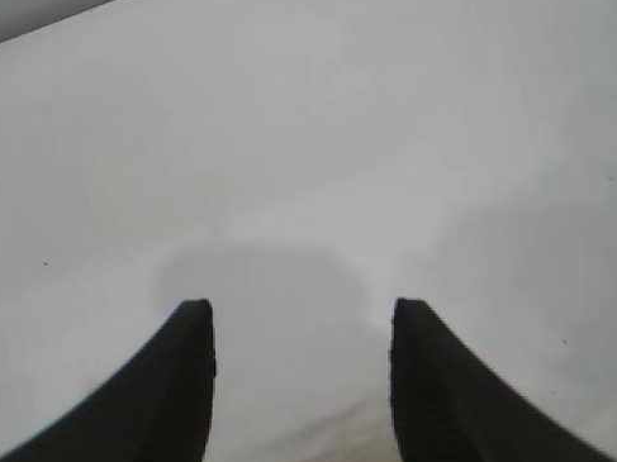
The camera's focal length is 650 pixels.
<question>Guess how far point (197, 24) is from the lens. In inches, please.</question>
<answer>12.2 in, roughly.</answer>
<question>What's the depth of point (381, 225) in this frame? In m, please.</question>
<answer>0.284 m from the camera.</answer>
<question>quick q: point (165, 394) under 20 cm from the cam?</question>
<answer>yes</answer>
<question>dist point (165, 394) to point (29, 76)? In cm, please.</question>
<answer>About 26.8 cm, straight-line.</answer>
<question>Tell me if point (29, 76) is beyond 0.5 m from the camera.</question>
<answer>no</answer>
